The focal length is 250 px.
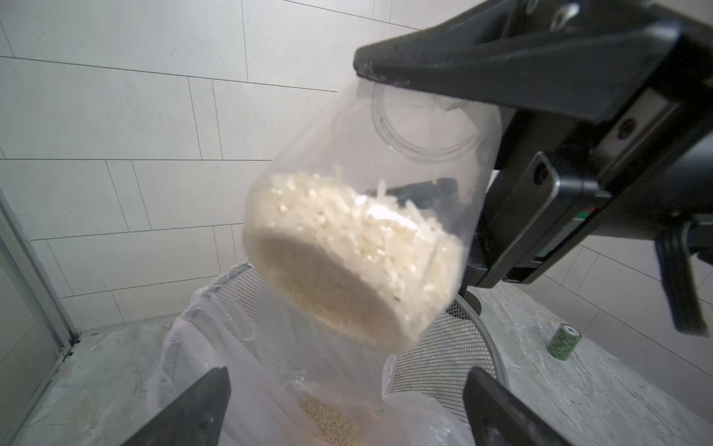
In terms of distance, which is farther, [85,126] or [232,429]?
[85,126]

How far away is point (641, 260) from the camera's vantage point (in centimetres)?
59.7

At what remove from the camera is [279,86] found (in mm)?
482

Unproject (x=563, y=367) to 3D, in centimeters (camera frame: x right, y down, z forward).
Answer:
(46.6, 26.6, 53.2)

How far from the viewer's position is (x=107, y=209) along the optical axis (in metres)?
0.485

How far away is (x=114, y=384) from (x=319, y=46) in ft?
2.215

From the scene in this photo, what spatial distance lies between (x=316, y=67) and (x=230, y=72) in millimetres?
160

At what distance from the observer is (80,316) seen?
1.728ft

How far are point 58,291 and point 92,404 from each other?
9.90 inches

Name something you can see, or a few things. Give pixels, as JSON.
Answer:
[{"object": "moldy rice", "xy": [338, 270]}]

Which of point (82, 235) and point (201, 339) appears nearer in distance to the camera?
point (201, 339)

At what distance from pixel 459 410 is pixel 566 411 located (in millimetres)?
399

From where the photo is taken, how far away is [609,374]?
0.529m

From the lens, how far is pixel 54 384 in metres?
0.420

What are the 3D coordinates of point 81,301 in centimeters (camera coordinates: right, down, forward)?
(-55.2, 13.2, 51.8)

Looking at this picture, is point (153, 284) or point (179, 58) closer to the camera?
point (179, 58)

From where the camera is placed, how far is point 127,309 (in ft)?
1.844

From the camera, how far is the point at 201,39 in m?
0.420
